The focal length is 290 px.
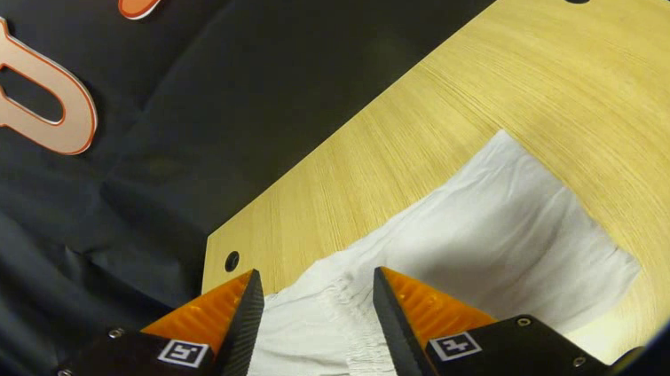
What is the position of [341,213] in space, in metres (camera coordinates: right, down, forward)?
(0.009, 0.040, 0.391)

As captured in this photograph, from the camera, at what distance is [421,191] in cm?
31.7

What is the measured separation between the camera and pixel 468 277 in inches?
8.46

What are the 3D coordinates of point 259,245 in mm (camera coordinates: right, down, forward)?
(-130, 117, 480)

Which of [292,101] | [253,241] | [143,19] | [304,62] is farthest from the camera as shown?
[253,241]

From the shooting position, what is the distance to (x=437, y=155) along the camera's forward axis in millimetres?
326

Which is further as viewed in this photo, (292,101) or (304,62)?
(292,101)

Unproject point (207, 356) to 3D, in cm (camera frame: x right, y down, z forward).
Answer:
(-3.7, 6.2, 6.7)

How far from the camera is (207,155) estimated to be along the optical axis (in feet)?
1.425

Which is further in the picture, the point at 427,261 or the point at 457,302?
the point at 427,261

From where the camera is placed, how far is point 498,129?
27.6 cm

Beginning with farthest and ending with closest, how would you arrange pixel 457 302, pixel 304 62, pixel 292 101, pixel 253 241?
1. pixel 253 241
2. pixel 292 101
3. pixel 304 62
4. pixel 457 302

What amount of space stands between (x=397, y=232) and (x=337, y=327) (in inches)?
5.31

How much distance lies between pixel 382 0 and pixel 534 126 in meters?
0.258

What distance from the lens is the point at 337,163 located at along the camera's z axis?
44.8cm

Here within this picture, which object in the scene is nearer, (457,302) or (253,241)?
(457,302)

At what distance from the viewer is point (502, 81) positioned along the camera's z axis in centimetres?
29.4

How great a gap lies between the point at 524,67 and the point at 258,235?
0.517 metres

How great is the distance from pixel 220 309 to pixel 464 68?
0.425m

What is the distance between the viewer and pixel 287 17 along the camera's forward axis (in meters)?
0.279

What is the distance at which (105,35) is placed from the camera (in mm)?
215

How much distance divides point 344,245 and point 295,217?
12.6 centimetres

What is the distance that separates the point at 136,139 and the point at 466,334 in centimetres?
48.3
